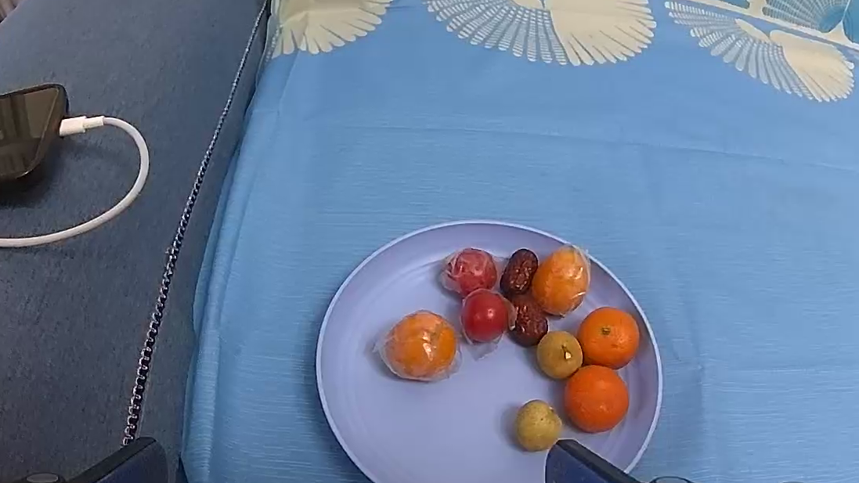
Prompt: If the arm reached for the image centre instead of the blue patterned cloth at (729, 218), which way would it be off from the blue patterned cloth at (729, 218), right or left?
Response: left

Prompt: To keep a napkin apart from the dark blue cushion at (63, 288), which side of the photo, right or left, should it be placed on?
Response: right

